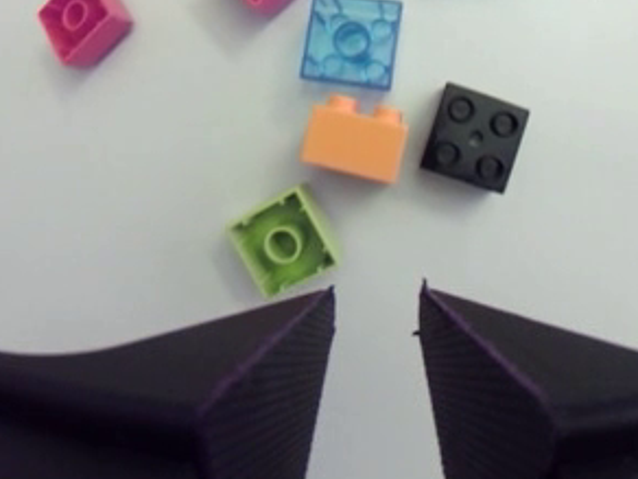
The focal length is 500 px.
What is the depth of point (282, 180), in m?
0.193
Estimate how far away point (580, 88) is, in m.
0.183
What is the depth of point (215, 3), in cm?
19.0
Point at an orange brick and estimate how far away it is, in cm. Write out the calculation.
Pixel: (355, 143)
Edges: (308, 125), (403, 149)
Apparent span = √((403 − 308)² + (149 − 125)²) = 98 px
Actual span ≈ 3.2 cm
Depth = focal length × actual span / apparent span = 500 × 3.2 / 98 = 16.3 cm
